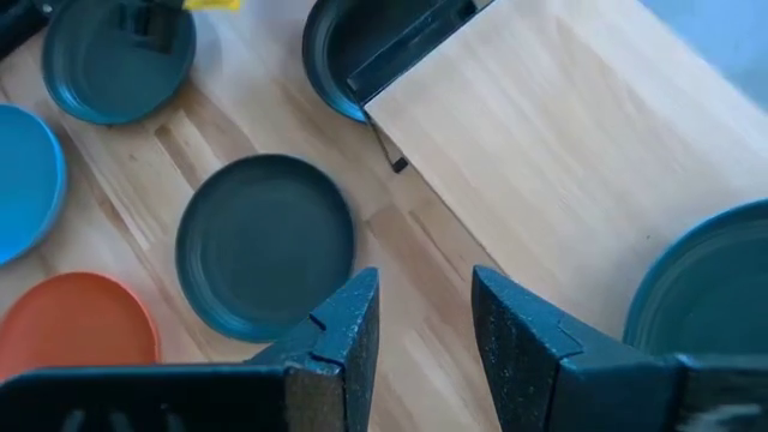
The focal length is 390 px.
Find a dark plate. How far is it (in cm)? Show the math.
Position in the image: (265, 240)
Endpoints: (192, 305), (332, 181)
Size in the image = sqrt((332 - 192)**2 + (305 - 181)**2) = 187 px
True size ~ 19.8 cm
Distance from the camera = focal length * true size / size in the image = 390 * 19.8 / 187 = 41.3 cm
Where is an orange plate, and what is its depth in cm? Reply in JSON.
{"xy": [76, 323], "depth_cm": 43.3}
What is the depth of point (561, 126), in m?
0.266
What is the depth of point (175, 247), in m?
0.414
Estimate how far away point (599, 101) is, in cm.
26.5
